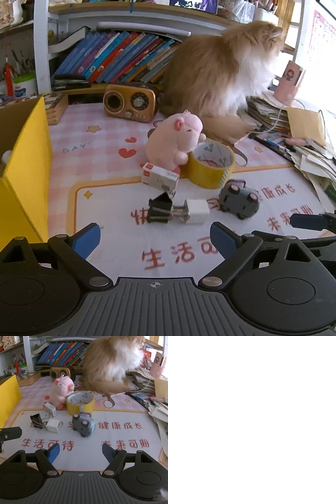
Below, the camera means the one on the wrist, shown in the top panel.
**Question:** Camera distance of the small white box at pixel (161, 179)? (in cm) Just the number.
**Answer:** 27.6

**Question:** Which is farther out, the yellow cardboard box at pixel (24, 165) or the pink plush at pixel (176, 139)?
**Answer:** pink plush

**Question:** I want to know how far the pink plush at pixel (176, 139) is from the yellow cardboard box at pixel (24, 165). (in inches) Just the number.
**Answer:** 8.0

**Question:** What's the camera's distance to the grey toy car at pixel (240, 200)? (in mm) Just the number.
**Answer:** 249

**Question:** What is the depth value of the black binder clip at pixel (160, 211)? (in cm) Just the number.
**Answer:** 22.9

